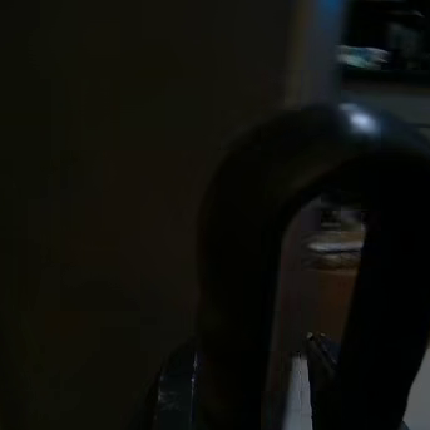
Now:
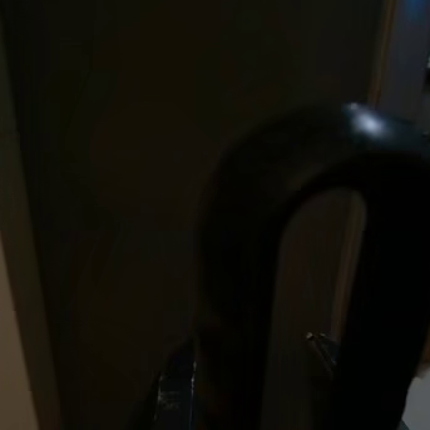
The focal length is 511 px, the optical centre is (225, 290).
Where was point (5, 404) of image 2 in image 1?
out of view
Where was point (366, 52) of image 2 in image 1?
[282, 60]
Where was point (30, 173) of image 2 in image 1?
out of view
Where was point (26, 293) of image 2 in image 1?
out of view
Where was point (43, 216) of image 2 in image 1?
out of view
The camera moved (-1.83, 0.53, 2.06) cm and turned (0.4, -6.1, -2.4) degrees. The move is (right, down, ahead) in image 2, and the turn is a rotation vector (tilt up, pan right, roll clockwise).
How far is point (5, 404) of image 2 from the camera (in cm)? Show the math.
Match in image 1: out of view, so can't triangulate
Depth: about 92.2 cm
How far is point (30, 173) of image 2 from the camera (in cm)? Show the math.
Match in image 1: out of view, so can't triangulate
Depth: about 79.7 cm
